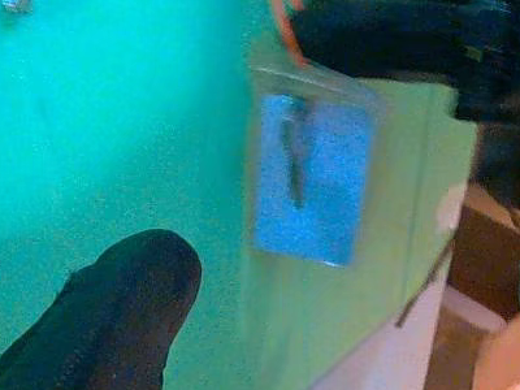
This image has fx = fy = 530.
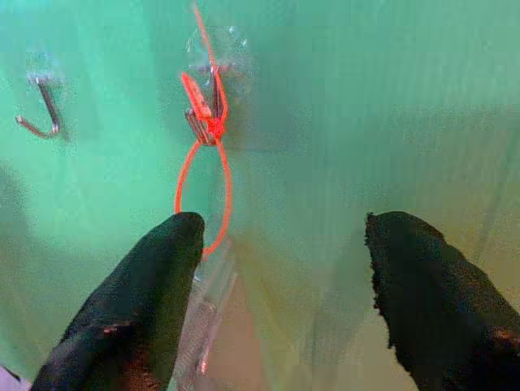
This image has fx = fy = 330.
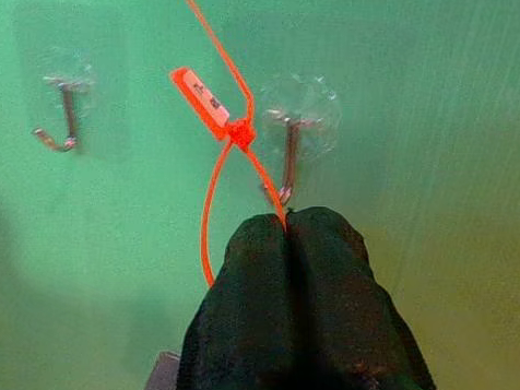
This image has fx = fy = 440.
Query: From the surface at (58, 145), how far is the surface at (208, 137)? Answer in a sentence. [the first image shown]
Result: The segment joining the surface at (58, 145) and the surface at (208, 137) has a length of 6.1 cm.
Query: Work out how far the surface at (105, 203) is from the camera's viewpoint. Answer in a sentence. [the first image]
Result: The distance from the camera to the surface at (105, 203) is 20.0 cm.
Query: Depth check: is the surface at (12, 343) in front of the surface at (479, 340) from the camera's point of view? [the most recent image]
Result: no
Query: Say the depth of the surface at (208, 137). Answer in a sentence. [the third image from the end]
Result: Relative to the camera, the surface at (208, 137) sits at a depth of 22.0 cm.
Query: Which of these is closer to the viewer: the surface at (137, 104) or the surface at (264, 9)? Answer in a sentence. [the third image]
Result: Looking at the surface at (137, 104) and the surface at (264, 9), the camera sits closer to the surface at (264, 9).
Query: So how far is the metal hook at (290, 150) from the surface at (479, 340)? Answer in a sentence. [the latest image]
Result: The real-world distance between the metal hook at (290, 150) and the surface at (479, 340) is approximately 6.8 cm.
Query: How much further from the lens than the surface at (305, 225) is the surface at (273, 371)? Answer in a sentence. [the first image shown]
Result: Relative to the camera, the surface at (273, 371) is deeper than the surface at (305, 225) by 9.0 cm.
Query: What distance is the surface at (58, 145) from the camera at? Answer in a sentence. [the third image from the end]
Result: The z-distance from the camera to the surface at (58, 145) is 17.8 cm.
